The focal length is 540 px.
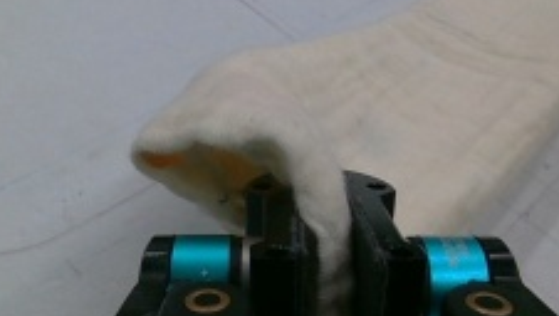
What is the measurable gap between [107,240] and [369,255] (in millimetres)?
87

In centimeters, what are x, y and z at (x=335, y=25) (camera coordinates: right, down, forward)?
(2.3, -5.5, 22.9)

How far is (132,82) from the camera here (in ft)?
0.61

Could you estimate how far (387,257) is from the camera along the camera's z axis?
0.07 m

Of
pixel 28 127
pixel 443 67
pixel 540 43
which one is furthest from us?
pixel 540 43

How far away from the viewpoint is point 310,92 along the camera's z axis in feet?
0.54

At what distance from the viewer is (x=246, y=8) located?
22.8cm

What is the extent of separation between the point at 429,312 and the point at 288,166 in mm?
33

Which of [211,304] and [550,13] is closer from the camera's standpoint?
[211,304]

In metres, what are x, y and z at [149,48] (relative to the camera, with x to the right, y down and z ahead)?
(-0.049, -0.041, 0.201)

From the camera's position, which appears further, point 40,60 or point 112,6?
point 112,6

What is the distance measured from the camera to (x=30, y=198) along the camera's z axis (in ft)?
0.49

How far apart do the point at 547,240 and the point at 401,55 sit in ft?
0.25

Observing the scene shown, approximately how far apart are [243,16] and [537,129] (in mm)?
120

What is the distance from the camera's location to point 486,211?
0.552 ft

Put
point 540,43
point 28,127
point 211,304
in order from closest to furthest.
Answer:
point 211,304, point 28,127, point 540,43

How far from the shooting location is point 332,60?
0.17 meters

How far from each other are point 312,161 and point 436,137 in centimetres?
8.4

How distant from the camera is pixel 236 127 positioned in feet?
0.30

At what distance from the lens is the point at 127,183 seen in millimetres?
157

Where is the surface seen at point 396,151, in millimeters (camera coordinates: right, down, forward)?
(34, -2, 157)

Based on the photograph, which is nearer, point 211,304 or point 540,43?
point 211,304

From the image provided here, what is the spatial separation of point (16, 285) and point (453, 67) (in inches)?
5.97
